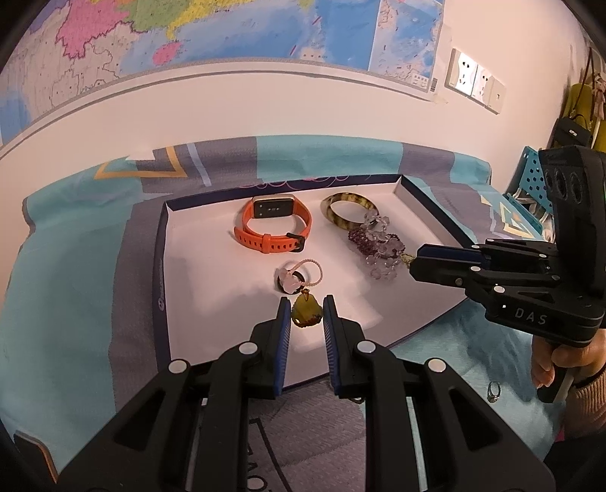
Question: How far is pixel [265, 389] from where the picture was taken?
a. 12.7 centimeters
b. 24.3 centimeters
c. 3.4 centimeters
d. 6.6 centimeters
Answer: d

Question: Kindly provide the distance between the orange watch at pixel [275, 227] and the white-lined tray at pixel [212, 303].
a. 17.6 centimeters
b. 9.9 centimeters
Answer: b

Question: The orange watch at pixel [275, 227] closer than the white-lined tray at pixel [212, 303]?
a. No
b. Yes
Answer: a

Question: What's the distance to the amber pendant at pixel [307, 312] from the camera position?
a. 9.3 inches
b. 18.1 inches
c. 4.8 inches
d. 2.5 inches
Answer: c

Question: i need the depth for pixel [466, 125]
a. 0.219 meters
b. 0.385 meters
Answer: b

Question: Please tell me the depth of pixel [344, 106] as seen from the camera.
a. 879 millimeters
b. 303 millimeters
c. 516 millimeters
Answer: b

